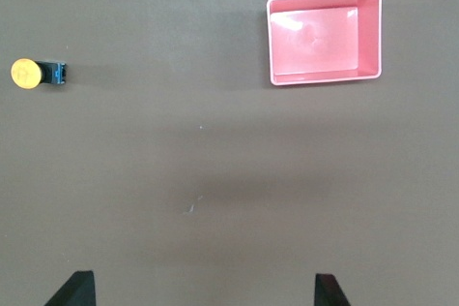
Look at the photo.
The yellow button lies ahead of the gripper tips, along the gripper axis, by 34 cm.
The TCP must translate sideways to align with the yellow button, by 26 cm to the left.
